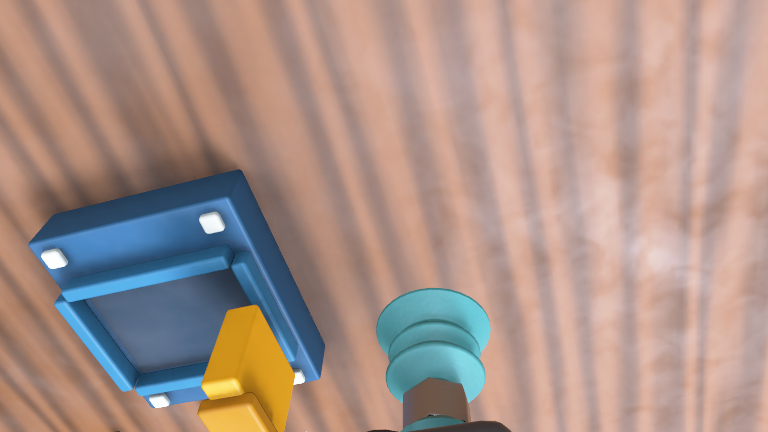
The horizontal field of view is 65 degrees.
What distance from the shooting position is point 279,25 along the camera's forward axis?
0.860ft

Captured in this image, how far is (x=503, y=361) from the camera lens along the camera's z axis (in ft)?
1.231

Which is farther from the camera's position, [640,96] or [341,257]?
[341,257]

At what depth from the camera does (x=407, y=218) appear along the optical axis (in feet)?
1.040

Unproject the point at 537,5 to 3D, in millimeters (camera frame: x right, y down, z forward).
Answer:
(64, -88, 254)

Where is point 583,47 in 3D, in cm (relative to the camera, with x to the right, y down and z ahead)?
(8.7, -7.3, 26.3)

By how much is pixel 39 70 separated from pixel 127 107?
41 mm

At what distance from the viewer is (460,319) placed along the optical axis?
0.412 feet

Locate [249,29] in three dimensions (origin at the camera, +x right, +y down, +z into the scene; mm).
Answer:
(-59, -81, 264)

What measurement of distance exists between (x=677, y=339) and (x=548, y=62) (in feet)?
0.646

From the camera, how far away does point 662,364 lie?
14.64 inches

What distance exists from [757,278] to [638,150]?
113 mm

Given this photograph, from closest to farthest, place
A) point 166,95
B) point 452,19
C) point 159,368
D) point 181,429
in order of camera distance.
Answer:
point 452,19 < point 166,95 < point 159,368 < point 181,429

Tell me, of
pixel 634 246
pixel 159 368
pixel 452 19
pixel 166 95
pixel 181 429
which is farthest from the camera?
pixel 181 429

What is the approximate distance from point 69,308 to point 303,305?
120mm

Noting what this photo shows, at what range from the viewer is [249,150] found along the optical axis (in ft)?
0.975

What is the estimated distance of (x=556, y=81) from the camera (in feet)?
0.893

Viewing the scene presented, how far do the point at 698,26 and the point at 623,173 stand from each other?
0.242 ft

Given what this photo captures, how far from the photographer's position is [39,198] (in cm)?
31.8

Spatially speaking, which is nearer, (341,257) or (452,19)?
(452,19)

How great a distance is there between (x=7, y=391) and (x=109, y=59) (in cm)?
26.5

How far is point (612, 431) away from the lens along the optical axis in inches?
16.14
